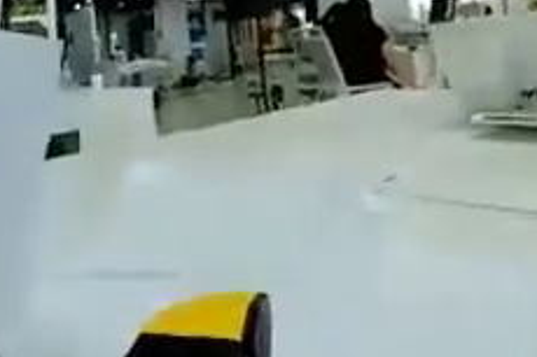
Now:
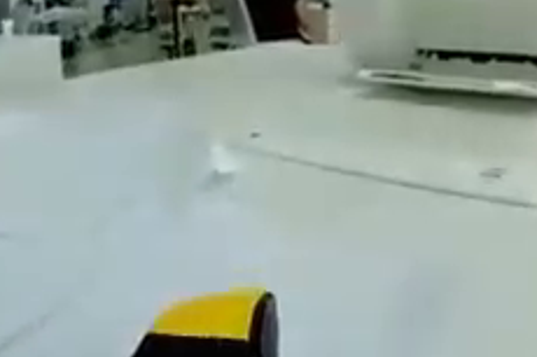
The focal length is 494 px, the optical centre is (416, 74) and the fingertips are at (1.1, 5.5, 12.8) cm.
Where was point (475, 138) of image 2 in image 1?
out of view
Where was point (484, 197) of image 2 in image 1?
out of view
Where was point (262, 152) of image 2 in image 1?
[397, 194]
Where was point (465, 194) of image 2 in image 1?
out of view
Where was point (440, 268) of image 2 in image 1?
out of view
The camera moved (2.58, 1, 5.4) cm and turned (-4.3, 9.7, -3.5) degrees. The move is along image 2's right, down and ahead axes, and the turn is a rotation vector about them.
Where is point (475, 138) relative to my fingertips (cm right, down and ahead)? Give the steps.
Match in image 1: out of view, so can't triangulate
Depth ≈ 38.7 cm
Right of the camera = (x - centre x) × depth / focal length = (475 - 416) × 38.7 / 494 = 4.6 cm
Down from the camera = (y - centre y) × depth / focal length = (138 - 74) × 38.7 / 494 = 5.0 cm
Offset = (right, down, depth) - fingertips = (4.6, 5.0, 38.7) - (1.1, 5.5, 12.8) = (3.5, -0.5, 25.9) cm
Between the fingers? no
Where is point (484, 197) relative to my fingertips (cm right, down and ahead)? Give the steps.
Match in image 1: out of view, so can't triangulate
Depth ≈ 27.3 cm
Right of the camera ≈ 3.9 cm
Down from the camera ≈ 7.0 cm
Offset = (right, down, depth) - fingertips = (3.9, 7.0, 27.3) - (1.1, 5.5, 12.8) = (2.8, 1.5, 14.5) cm
Between the fingers? no
